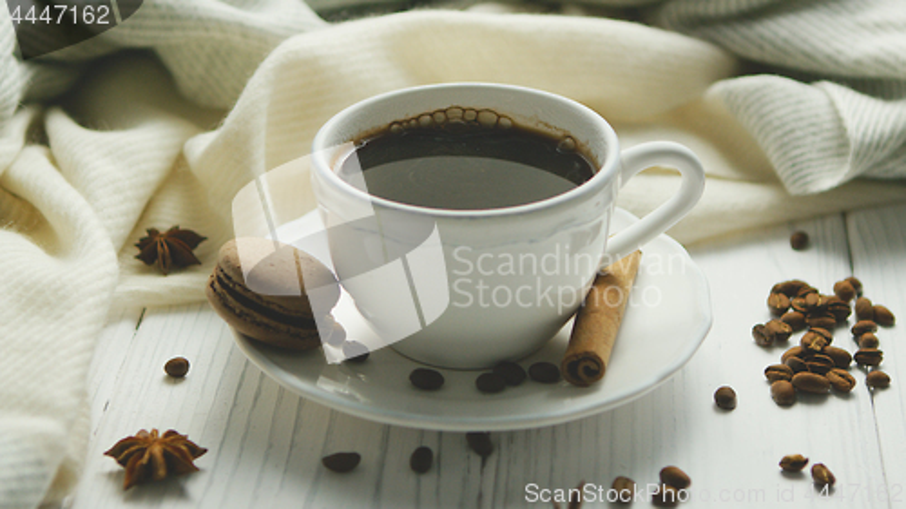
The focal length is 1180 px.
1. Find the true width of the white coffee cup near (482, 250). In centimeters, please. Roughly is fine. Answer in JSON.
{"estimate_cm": 8}
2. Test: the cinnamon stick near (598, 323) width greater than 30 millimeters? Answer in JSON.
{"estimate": false}
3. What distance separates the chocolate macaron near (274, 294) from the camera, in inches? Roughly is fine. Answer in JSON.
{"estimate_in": 14}
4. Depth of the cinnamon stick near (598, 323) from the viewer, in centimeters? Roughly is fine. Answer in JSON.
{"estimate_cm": 38}
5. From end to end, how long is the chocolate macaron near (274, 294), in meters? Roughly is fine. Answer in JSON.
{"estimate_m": 0.04}
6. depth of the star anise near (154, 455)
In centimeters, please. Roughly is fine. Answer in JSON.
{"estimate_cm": 35}
